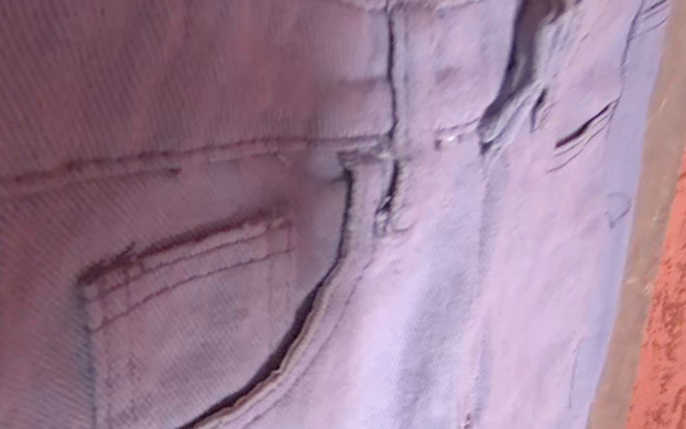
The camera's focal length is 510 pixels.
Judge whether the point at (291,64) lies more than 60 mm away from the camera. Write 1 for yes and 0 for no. 1
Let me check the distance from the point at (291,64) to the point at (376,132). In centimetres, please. ~3.4 cm.
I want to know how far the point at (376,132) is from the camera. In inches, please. ~5.5 in.
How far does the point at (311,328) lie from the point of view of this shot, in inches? ~5.4 in.
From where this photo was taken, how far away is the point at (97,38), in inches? ~3.0 in.
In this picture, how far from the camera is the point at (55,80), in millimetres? ~72 mm.
